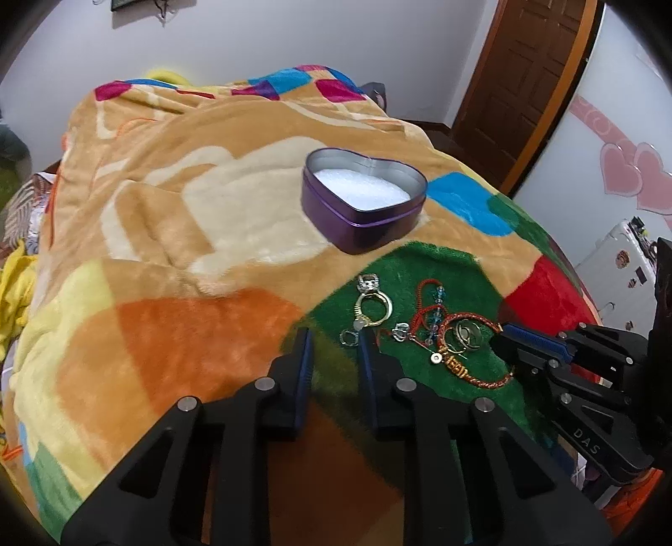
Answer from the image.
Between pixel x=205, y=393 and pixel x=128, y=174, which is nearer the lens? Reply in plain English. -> Going with pixel x=205, y=393.
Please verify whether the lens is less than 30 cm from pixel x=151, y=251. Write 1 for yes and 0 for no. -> 1
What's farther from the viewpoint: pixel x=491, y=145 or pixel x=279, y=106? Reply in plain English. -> Pixel x=491, y=145.
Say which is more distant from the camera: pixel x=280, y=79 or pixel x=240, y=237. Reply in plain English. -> The farther one is pixel x=280, y=79.
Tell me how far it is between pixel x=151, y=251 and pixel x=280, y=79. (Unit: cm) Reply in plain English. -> Approximately 63.3 cm.
